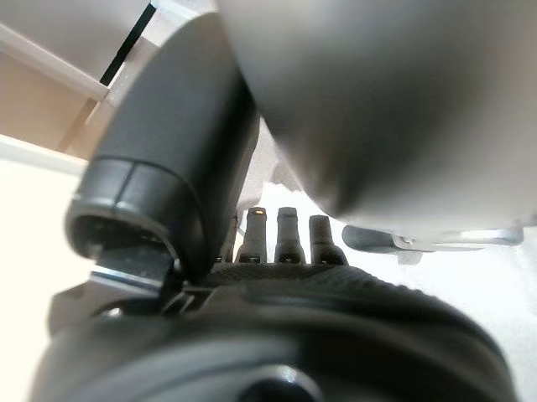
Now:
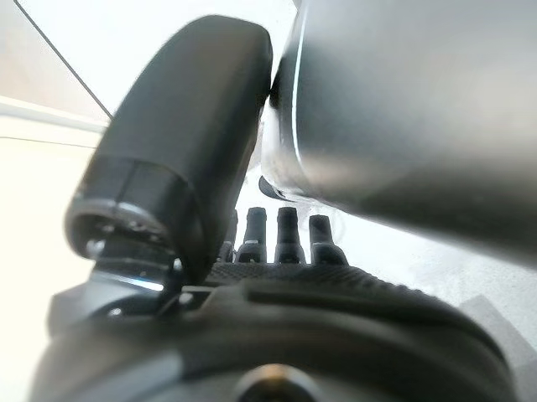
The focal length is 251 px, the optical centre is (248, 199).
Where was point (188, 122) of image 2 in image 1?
moved
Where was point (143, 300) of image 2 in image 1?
moved
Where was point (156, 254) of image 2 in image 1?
on the gripper
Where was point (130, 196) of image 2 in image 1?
moved
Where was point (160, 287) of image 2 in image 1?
moved
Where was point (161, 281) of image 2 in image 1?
moved
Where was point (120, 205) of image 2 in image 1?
moved
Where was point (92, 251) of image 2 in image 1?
on the gripper
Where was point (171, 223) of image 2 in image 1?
on the gripper
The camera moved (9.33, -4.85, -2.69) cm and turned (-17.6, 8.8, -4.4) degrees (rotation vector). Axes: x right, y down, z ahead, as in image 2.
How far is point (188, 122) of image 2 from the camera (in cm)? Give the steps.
In image 1: it moved, so can't triangulate
Depth ~ 6.0 cm
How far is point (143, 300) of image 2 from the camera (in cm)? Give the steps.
In image 1: it moved, so can't triangulate
Depth ~ 5.4 cm
